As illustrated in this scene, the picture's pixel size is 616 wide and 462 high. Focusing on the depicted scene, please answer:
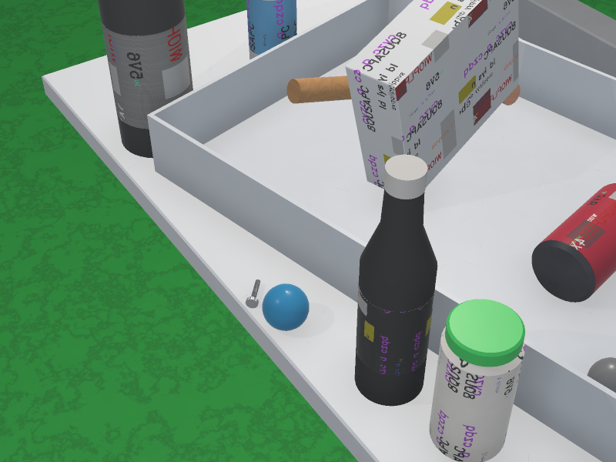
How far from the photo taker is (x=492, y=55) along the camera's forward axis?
3.123ft

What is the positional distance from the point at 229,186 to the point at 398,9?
40.8cm

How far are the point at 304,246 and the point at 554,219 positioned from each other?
0.269 m

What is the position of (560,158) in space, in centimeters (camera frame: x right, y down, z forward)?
(28.2, -8.1, 103.9)

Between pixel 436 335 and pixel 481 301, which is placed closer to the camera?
pixel 481 301

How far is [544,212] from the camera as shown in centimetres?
97.0

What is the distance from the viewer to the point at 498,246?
930 mm

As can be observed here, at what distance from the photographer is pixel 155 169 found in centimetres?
102.9

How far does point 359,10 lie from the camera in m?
1.167

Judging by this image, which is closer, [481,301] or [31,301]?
[481,301]

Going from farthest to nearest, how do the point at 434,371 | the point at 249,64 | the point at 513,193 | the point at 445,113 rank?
1. the point at 249,64
2. the point at 513,193
3. the point at 445,113
4. the point at 434,371

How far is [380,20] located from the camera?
3.974 feet

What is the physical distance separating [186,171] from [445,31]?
1.005ft

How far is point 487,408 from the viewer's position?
69.0 centimetres

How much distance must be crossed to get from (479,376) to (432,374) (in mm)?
148

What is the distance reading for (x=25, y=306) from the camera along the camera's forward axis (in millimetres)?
2130

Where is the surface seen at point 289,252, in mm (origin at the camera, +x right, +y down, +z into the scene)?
(-19, 21, 918)

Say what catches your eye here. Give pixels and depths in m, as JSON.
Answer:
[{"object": "jar", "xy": [477, 379], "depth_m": 0.670}, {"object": "ball", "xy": [286, 307], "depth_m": 0.823}]
